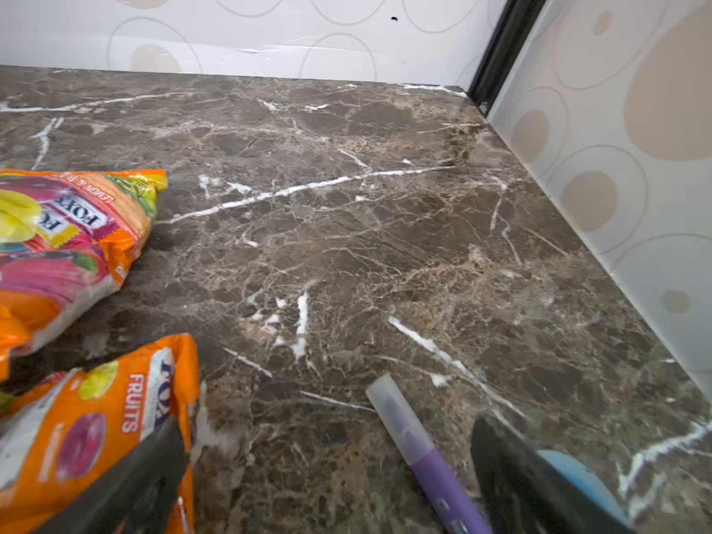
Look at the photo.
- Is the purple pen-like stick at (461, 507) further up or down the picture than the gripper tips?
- Down
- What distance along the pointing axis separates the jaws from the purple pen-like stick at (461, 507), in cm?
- About 0.6 centimetres
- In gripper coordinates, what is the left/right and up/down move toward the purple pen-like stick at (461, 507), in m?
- Right by 0.054 metres, down by 0.050 metres
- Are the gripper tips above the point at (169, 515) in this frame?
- Yes
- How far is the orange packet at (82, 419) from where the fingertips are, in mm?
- About 83 millimetres
